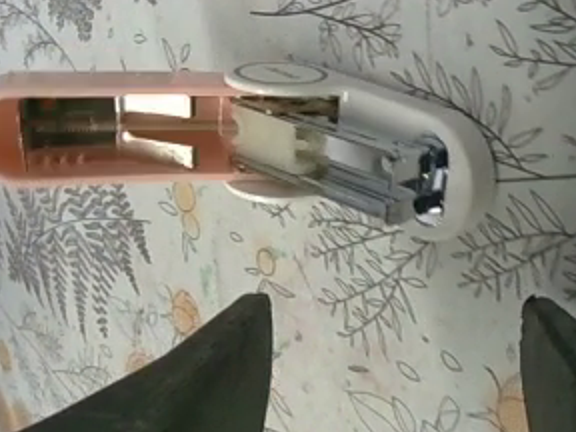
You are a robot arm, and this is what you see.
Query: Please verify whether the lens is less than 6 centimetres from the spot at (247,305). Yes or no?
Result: No
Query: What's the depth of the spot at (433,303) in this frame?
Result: 17.7 centimetres
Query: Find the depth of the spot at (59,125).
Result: 17.4 centimetres
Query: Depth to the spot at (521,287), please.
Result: 15.5 centimetres
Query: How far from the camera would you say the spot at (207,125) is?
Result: 17.8 centimetres
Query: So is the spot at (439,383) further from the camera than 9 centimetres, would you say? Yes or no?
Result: Yes
